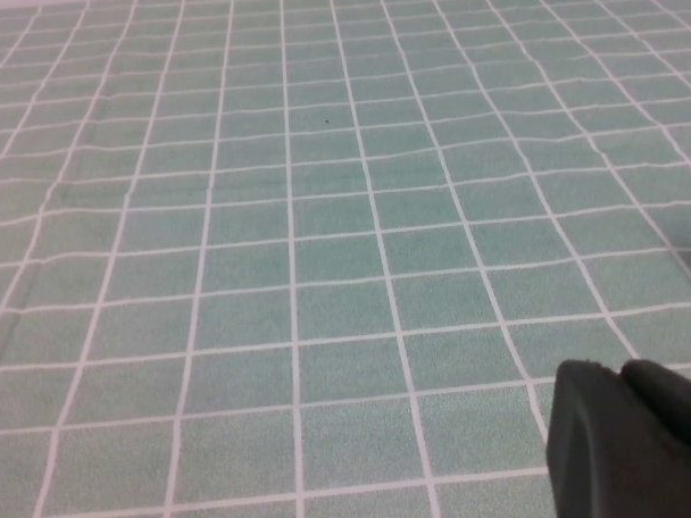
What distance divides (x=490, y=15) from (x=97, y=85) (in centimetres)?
33.7

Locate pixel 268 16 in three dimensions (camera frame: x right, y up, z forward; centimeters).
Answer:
(-7.1, 22.4, 64.1)

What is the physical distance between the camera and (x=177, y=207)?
403 mm

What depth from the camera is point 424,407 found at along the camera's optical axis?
276 mm

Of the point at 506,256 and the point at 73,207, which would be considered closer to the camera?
the point at 506,256

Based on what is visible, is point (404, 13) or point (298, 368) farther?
point (404, 13)

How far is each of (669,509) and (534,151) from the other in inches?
14.93

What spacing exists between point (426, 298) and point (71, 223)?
0.211m

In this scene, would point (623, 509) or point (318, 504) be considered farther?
point (318, 504)

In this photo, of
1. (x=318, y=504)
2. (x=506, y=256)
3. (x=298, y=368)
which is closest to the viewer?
(x=318, y=504)

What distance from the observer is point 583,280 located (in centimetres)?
33.0

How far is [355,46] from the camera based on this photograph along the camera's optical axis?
576mm

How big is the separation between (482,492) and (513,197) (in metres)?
0.192

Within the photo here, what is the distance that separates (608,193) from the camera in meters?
0.385

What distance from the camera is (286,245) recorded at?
36.8 cm

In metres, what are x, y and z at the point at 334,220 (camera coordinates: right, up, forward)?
(-0.006, 0.021, 0.383)

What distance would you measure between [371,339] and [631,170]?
20.0 cm

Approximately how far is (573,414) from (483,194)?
31.0 cm

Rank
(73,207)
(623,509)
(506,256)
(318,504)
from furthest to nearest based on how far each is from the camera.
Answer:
(73,207) > (506,256) > (318,504) > (623,509)

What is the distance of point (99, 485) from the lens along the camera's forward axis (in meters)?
0.258

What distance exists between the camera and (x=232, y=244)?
14.60 inches

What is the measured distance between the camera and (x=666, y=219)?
14.27 inches

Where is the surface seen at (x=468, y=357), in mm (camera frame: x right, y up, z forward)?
(53, -43, 296)
